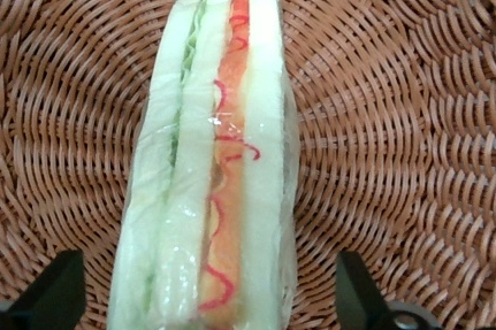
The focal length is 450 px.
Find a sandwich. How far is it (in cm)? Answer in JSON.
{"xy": [216, 204], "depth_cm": 13.2}
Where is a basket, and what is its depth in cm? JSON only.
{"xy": [428, 87], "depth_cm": 21.9}
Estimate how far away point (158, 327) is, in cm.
11.7
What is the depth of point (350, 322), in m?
0.128
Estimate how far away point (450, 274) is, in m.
0.206
